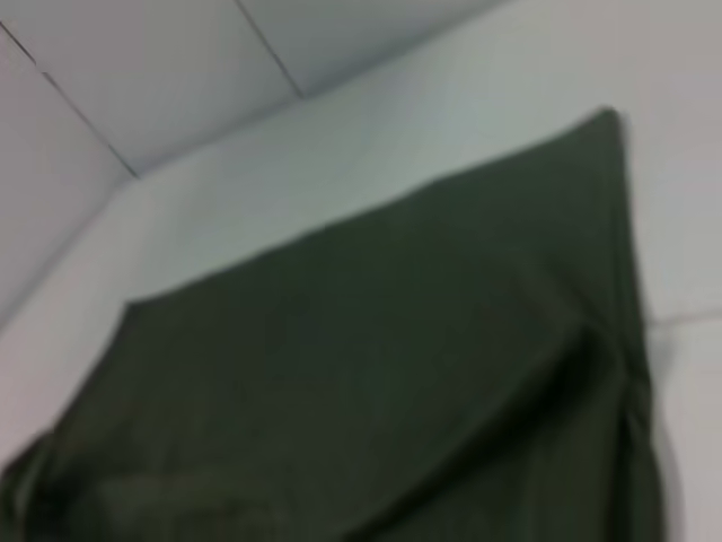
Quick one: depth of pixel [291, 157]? 85.7 cm
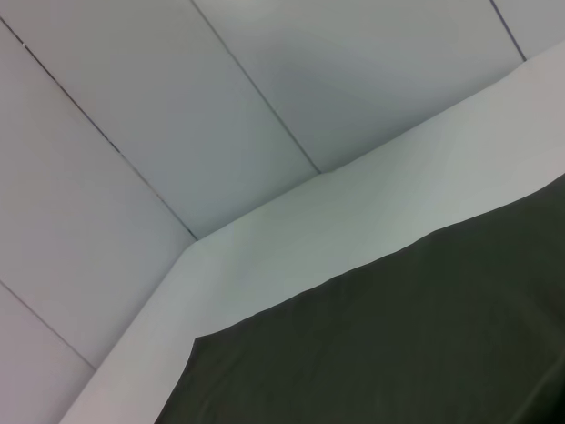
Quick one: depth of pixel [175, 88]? 105.0 cm
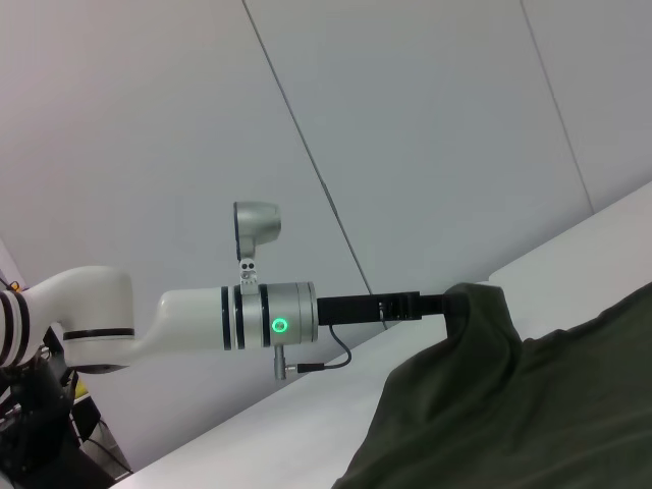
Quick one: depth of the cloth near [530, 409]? 53.2 cm
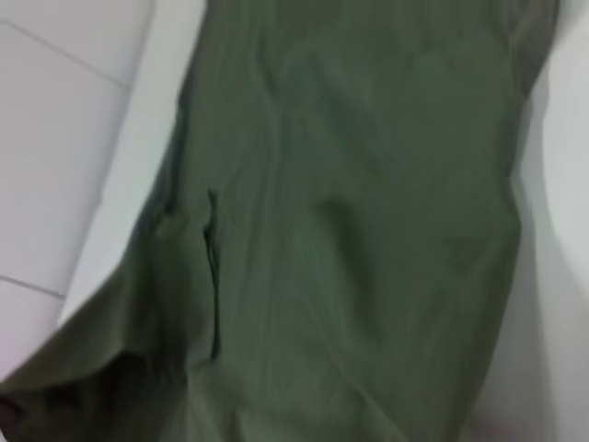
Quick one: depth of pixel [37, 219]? 90.7 cm
